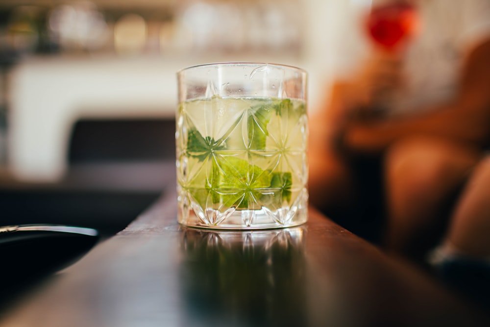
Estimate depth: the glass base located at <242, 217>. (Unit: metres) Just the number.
0.396
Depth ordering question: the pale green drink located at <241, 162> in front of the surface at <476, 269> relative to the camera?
yes
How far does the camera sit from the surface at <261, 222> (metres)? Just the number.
0.399
